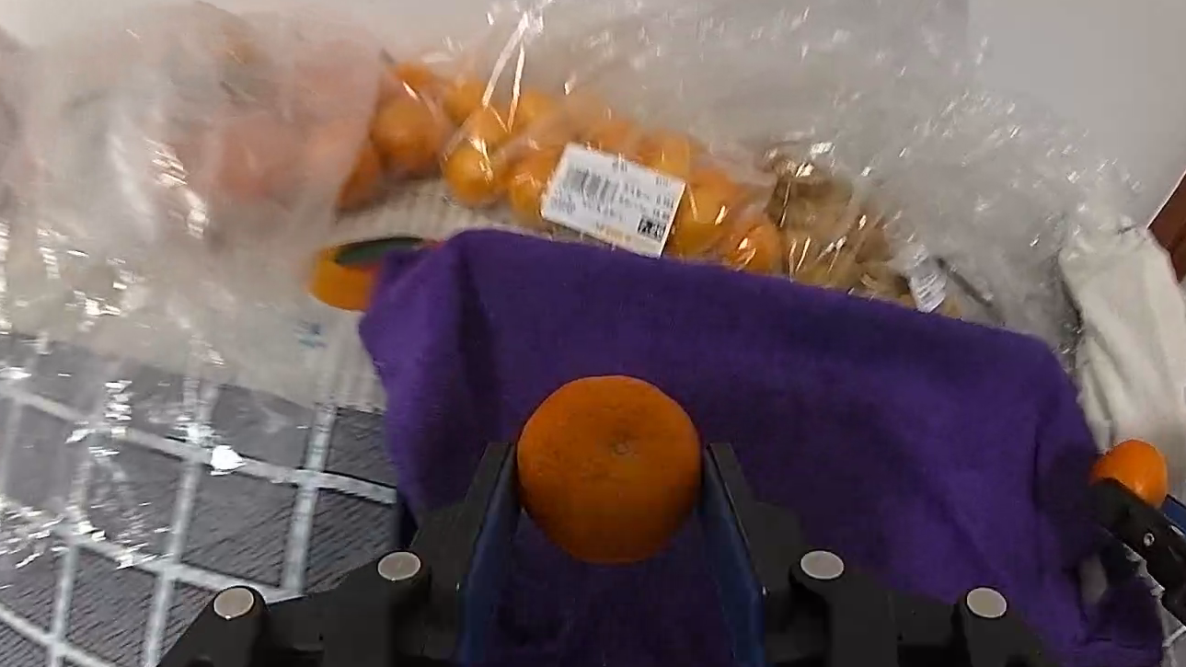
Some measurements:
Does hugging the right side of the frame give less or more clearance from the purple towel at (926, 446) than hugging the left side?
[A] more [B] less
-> [B] less
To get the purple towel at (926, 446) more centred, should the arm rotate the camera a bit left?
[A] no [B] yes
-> [A] no
